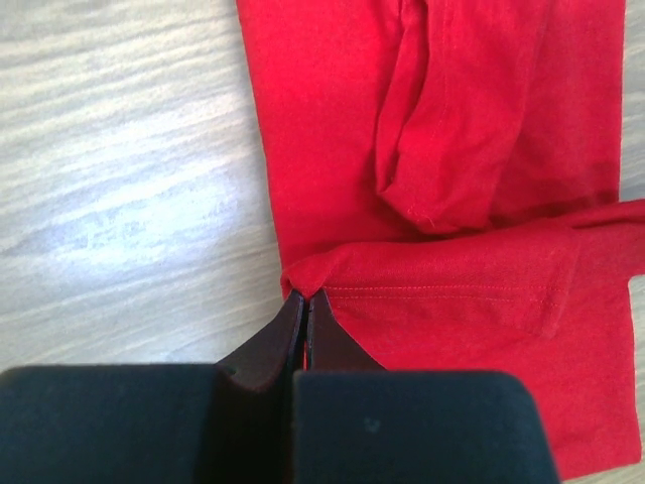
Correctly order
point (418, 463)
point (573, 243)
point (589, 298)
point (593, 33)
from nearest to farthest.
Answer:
point (418, 463), point (573, 243), point (593, 33), point (589, 298)

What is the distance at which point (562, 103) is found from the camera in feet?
0.654

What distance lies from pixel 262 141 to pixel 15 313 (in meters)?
0.142

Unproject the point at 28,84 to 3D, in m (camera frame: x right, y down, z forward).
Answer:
(-0.129, -0.070, 0.169)

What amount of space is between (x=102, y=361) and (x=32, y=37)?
149 millimetres

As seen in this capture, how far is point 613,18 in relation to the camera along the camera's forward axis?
200mm

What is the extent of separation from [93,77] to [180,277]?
0.321 ft

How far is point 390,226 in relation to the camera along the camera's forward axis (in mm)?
195

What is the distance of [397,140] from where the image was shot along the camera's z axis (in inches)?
7.36

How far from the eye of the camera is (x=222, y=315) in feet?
0.656

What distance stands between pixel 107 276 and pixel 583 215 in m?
0.230

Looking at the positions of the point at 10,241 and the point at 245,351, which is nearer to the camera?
the point at 245,351

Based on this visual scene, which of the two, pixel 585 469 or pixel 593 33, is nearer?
pixel 593 33

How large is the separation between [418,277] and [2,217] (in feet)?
0.615

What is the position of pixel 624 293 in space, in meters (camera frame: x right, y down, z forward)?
(0.174, 0.027, 0.227)

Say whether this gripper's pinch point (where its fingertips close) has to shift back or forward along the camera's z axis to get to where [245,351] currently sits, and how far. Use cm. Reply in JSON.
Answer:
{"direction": "back", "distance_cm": 6.2}

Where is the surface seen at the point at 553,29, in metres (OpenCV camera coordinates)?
(0.113, -0.107, 0.193)

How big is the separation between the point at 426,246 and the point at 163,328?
133 mm

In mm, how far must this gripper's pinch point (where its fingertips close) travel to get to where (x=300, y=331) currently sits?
44

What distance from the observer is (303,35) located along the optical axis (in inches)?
6.87

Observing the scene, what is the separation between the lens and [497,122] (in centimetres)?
18.8

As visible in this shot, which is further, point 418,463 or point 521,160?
point 521,160

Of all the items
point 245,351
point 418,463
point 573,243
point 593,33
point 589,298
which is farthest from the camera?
point 589,298

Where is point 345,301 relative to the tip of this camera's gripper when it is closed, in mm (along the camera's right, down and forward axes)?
(15, 5, 21)

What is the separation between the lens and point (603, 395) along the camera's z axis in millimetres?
236

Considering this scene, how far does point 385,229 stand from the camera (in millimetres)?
196

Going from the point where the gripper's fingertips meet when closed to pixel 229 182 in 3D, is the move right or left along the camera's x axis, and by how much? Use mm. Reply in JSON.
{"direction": "left", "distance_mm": 40}
